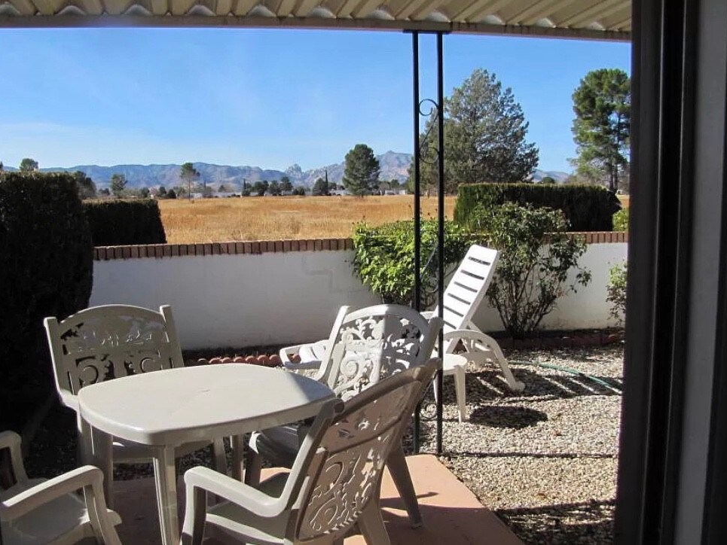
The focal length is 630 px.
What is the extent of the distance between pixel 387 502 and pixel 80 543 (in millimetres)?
1236

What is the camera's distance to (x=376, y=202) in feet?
37.1

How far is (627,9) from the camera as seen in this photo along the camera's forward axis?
284 centimetres

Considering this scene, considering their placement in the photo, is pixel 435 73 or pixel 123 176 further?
pixel 123 176

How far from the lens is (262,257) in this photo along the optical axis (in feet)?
19.1

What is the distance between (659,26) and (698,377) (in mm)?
648

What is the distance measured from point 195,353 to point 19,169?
223cm

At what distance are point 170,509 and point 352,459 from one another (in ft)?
2.48

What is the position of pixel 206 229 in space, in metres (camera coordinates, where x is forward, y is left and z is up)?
(8.66, 2.16, 0.60)

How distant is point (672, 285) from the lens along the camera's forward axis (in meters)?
1.22

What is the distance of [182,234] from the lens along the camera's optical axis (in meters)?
8.07

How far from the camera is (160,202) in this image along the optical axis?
8.07 m

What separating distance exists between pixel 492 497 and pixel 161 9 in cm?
259

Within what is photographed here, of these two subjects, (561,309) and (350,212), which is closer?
(561,309)

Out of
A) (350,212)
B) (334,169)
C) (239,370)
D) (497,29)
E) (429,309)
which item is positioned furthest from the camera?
(334,169)

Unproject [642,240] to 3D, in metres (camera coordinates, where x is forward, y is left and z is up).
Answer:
(1.23, -0.53, 0.06)

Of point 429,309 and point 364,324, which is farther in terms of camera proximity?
point 429,309

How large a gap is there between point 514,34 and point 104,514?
2699 millimetres

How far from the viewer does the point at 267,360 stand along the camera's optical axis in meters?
5.06

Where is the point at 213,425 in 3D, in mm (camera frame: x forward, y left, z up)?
(1874, 447, -457)

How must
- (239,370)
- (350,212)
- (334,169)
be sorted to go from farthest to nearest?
(334,169), (350,212), (239,370)

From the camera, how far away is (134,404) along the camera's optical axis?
206 cm

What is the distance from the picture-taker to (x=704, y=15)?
115 centimetres
